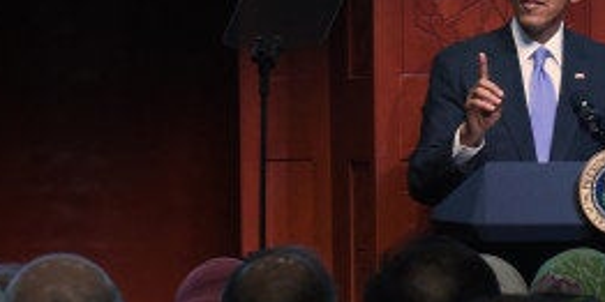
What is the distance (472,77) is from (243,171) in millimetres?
4523

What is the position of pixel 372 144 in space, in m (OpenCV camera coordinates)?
(0.24, -0.02, 15.11)

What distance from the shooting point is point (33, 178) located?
1761cm

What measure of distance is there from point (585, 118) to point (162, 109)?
573 centimetres

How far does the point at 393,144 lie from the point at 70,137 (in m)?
2.96

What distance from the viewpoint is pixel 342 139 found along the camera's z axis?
55.2 feet

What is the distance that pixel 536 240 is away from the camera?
11375mm

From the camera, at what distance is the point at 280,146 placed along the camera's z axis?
1718 cm

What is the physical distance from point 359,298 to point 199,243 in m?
2.14

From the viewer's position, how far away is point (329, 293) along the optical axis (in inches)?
295

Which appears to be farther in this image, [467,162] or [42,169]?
[42,169]

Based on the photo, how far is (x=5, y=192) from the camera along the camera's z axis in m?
17.6

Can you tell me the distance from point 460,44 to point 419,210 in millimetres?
2043

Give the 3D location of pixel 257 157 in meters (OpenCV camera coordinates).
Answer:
(-0.17, 0.03, 17.13)

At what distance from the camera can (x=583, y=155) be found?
1255 cm

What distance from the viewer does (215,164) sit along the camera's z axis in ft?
58.0

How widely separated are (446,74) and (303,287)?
5.43 meters

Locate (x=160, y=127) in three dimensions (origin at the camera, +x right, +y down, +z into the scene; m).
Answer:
(-0.55, -0.09, 17.69)

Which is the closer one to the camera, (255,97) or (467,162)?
(467,162)

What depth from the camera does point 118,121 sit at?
1765 cm
